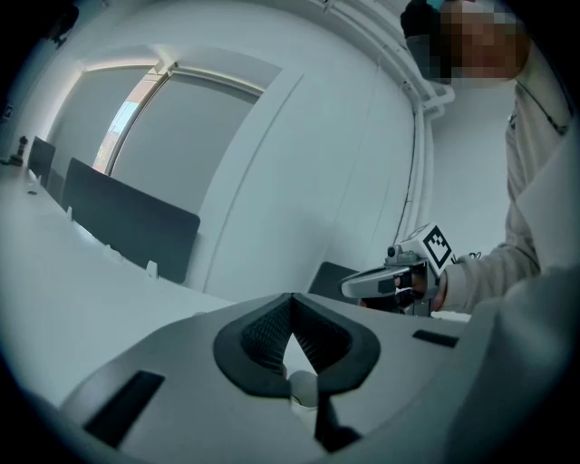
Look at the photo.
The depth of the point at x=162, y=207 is 31.6 cm.
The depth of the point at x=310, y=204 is 53.8 cm.
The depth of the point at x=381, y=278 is 16.6 cm.
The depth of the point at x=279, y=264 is 52.0 cm.
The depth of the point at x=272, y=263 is 51.0 cm.
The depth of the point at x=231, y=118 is 55.8 cm.
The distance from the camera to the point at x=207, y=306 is 34.1 cm.
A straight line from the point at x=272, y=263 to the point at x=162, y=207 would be 41.0 cm long.
